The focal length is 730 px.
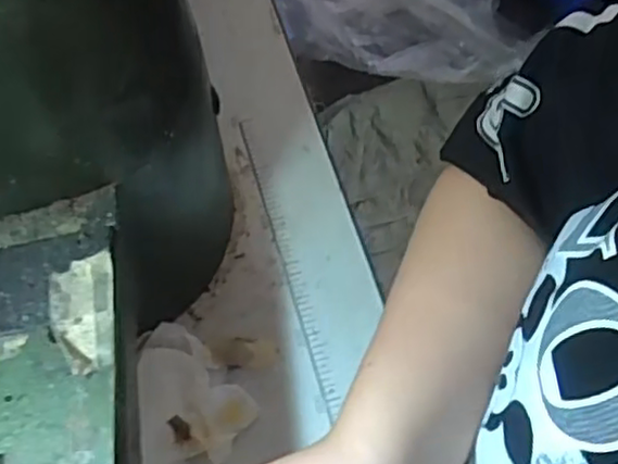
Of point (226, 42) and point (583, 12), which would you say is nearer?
point (583, 12)

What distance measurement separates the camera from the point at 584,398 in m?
0.260

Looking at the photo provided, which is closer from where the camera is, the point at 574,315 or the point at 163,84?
the point at 574,315

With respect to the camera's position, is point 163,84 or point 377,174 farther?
point 377,174

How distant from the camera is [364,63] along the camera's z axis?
1546 mm

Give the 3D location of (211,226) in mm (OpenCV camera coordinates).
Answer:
(-75, -5, 577)

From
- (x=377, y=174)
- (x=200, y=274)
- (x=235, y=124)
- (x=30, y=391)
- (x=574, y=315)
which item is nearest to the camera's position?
(x=574, y=315)

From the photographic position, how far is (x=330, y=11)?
5.187ft

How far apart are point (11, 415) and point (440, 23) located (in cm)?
139.0

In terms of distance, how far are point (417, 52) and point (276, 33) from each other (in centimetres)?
91.5

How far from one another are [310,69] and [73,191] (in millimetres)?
1197

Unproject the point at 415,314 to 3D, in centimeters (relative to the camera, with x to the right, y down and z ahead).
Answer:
(5.3, 4.1, 36.3)

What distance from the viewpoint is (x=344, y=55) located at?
1560 millimetres

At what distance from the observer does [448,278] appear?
376 mm

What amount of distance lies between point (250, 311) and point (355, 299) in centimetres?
7.9

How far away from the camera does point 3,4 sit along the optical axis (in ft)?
0.920

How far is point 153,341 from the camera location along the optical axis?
0.532m

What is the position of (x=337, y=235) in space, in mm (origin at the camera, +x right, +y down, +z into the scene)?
(23, 2, 584)

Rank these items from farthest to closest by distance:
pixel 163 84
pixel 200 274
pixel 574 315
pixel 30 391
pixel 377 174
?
pixel 377 174 → pixel 200 274 → pixel 163 84 → pixel 30 391 → pixel 574 315

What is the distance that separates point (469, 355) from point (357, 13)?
1.372m

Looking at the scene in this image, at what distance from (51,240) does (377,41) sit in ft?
4.322

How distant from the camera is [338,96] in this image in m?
1.509

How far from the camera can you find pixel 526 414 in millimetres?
289
